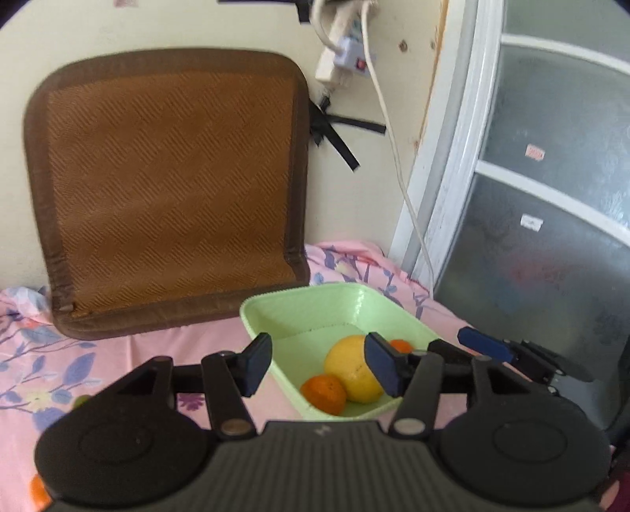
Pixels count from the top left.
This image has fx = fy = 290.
- Compared with point (237,97), is point (463,212) closer to the camera? Write 1 for yes and 0 for no.
= 0
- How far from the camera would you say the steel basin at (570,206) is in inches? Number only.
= not in view
- Is the gap between the camera and point (395,306) smaller than 30 in? Write 1 for yes and 0 for no.
= 1
- Give a pixel on any yellow citrus, and its distance along the optical axis in inches.
= (352,368), 9.2 in
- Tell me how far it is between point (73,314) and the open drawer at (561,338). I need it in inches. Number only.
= not in frame
- Give the pixel coordinates of an orange.
= (324,394)
